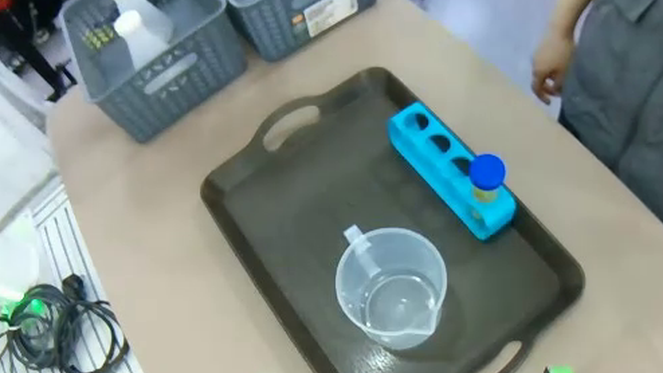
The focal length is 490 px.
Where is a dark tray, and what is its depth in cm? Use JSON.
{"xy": [283, 204], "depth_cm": 57.4}
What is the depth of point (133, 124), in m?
0.59
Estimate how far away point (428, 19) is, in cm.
67.4
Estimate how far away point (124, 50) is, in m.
0.71
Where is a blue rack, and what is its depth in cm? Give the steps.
Pixel: (435, 153)
Edges: (399, 112), (503, 226)
Span in pixels = sqrt((503 - 399)^2 + (226 - 112)^2) = 154 px
Physical span ≈ 17.4 cm
Depth = focal length * physical span / span in pixels = 490 * 17.4 / 154 = 55.4 cm
